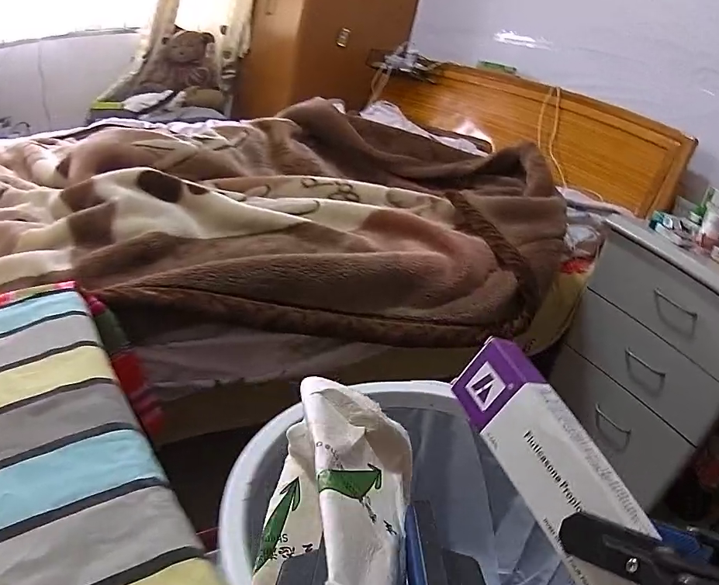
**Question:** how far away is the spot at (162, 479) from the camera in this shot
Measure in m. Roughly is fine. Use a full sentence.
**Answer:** The estimated depth of the spot at (162, 479) from the camera is 0.23 m.

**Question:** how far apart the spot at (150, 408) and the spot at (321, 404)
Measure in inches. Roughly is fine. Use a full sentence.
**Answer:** The distance from the spot at (150, 408) to the spot at (321, 404) is 17 in.

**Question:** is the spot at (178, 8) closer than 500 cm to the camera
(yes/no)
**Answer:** yes

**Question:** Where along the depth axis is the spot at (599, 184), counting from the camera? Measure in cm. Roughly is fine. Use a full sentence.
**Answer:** The spot at (599, 184) sits 120 cm from the camera.

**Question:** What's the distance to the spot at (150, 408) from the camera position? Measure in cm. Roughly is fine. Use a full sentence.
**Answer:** The z-distance from the camera to the spot at (150, 408) is 48 cm.

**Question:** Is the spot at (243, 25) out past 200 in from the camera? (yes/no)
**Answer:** no

